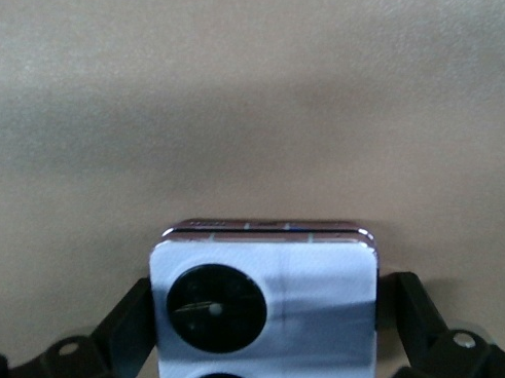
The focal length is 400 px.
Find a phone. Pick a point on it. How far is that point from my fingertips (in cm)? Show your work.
Where the fingertips would meet: at (278, 283), depth: about 16.4 cm
Phone: at (264, 301), depth: about 12.6 cm
Ahead = object depth - fingertip depth = 12.6 - 16.4 = -3.8 cm
Right of the fingertips: about -0.2 cm
Down from the fingertips: about -0.8 cm
Straight-line distance = sqrt(ahead^2 + right^2 + down^2) = sqrt((-3.8)^2 + (-0.2)^2 + (-0.8)^2) = 3.9 cm
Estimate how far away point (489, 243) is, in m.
0.138
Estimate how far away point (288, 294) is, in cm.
12.7
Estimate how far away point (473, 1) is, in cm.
12.4
